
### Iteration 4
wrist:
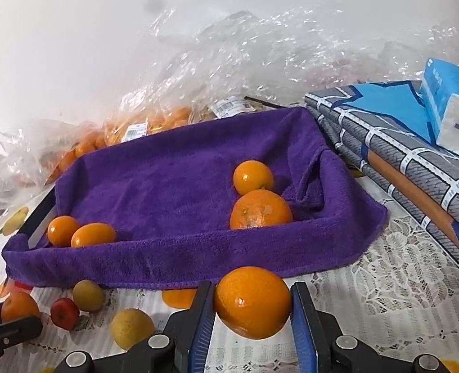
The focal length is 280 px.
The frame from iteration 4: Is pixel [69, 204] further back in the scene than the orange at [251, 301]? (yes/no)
yes

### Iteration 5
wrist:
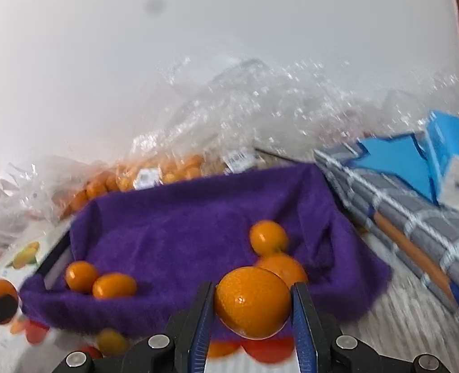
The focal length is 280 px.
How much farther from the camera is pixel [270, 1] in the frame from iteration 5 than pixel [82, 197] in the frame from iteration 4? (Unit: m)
0.074

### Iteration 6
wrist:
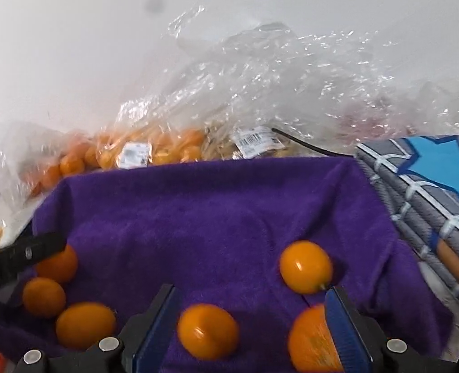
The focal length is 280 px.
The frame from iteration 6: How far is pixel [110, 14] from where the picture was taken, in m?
0.356
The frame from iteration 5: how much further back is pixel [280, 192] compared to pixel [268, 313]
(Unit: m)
0.226
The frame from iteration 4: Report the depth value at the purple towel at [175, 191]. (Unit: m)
0.281
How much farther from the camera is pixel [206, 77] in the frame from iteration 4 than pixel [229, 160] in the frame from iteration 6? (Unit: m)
0.154
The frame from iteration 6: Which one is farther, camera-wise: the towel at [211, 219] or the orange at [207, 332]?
towel
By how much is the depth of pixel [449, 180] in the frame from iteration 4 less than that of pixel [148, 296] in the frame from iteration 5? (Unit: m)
0.097
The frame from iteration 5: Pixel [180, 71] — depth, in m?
0.477
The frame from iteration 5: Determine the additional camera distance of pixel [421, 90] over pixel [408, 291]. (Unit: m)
0.240
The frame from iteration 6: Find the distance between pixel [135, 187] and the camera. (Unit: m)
0.286
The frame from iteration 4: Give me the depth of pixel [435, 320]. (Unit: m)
0.109
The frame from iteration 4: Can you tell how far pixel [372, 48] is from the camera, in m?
0.390
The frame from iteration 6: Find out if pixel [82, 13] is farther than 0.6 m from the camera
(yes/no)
no
